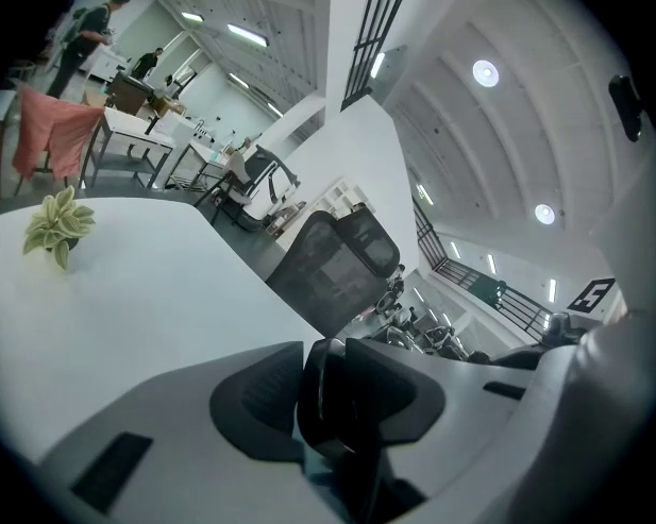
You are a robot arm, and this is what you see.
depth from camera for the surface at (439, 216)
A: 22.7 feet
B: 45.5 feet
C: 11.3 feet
A
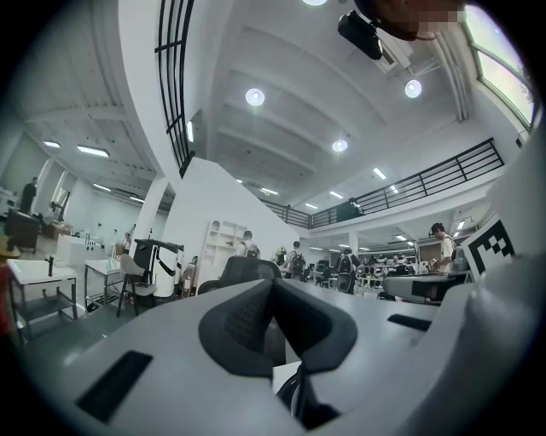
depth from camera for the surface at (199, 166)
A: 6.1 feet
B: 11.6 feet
B
